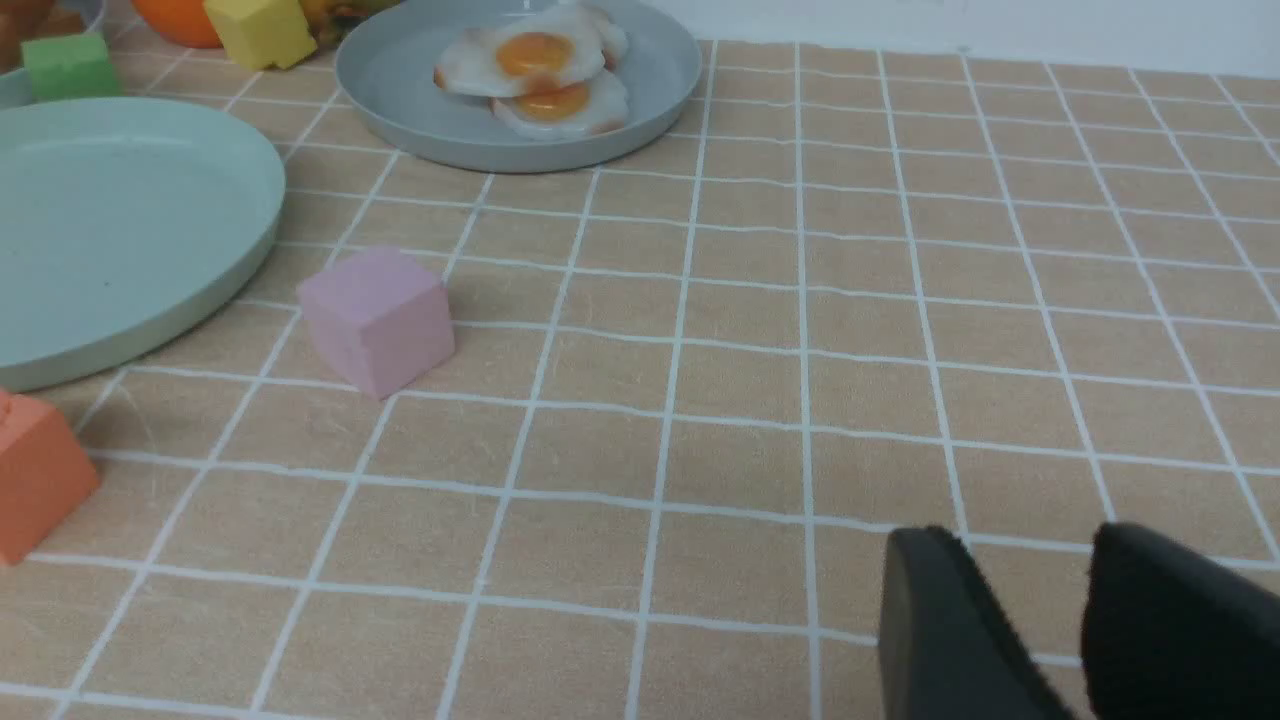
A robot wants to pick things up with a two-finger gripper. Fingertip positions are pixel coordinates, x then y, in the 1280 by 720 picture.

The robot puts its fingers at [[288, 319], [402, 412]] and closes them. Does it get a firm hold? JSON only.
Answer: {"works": true}

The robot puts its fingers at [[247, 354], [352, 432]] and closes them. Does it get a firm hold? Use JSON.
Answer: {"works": false, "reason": "misses"}

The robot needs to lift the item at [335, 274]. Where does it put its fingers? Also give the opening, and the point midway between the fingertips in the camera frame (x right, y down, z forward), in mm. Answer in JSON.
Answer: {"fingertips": [[256, 388], [494, 297]], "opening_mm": 89, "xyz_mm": [-99, -13, 325]}

